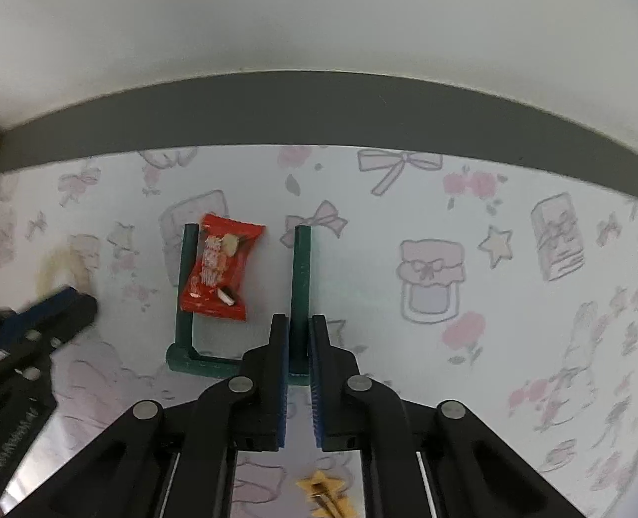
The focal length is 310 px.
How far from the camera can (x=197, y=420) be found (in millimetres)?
60

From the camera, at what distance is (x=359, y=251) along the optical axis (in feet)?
0.45

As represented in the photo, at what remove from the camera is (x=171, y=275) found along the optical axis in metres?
0.14

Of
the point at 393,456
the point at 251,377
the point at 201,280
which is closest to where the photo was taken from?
the point at 393,456

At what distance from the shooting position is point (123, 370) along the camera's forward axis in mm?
141

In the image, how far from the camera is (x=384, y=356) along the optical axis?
5.09 inches

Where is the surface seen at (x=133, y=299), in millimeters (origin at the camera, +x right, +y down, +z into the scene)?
(-102, 23, 145)

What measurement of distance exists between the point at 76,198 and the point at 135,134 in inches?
2.50

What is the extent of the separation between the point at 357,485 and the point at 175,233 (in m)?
0.16

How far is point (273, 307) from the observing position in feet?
0.45

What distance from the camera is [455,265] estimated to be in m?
0.13

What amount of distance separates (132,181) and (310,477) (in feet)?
0.63

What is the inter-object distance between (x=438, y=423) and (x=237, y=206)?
0.12 metres

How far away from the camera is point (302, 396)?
12.5 cm

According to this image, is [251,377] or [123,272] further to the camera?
[123,272]

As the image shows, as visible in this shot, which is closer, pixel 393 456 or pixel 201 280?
pixel 393 456

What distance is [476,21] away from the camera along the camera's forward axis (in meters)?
0.11

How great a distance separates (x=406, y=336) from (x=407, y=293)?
1.9cm

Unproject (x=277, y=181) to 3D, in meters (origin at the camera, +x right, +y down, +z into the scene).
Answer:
(-0.020, -0.037, 0.143)

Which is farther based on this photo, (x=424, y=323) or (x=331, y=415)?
(x=424, y=323)

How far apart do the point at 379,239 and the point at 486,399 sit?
0.10m

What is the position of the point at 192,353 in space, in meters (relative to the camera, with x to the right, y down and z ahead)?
(-0.059, 0.045, 0.130)

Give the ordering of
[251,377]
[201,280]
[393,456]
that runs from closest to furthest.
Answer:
[393,456]
[251,377]
[201,280]
